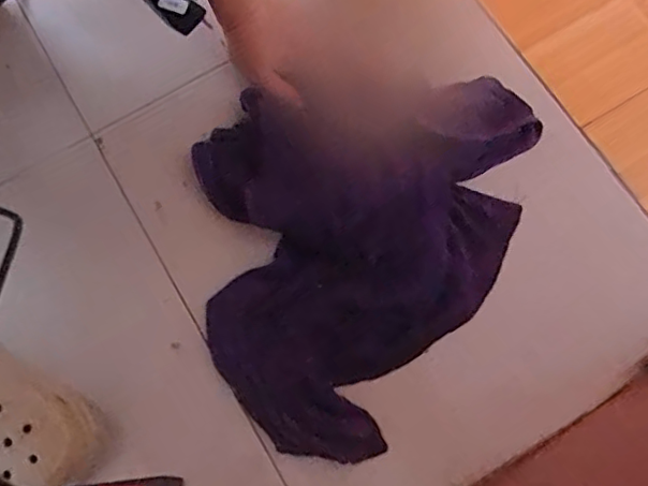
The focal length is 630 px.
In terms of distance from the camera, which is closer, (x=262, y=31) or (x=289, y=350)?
(x=289, y=350)

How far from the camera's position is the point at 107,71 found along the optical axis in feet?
2.091

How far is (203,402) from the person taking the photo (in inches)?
21.36

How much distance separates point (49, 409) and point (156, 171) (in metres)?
0.229

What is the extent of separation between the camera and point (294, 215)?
0.549 m

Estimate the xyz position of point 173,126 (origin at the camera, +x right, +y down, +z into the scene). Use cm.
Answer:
(-14.3, -11.1, 61.0)

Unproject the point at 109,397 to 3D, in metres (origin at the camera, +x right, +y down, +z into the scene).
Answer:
(-0.180, 0.130, 0.542)

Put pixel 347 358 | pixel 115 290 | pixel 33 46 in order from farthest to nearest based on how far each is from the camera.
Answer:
pixel 33 46 > pixel 115 290 > pixel 347 358

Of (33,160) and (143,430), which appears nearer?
(143,430)

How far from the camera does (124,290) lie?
578mm

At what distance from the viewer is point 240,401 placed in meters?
0.537

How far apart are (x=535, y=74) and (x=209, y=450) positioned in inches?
18.19

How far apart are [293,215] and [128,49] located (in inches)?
10.01

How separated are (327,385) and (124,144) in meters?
0.302

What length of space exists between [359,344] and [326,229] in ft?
0.333

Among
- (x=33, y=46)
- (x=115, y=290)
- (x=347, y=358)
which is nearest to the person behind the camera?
(x=347, y=358)

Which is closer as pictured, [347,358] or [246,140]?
[347,358]

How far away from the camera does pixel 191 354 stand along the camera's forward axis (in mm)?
554

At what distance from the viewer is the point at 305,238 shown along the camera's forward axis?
54.6cm

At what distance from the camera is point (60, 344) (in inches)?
21.92

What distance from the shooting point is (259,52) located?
0.588m

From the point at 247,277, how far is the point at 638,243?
1.179 feet

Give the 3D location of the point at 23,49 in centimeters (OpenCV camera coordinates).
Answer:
(-30.2, -19.4, 65.2)
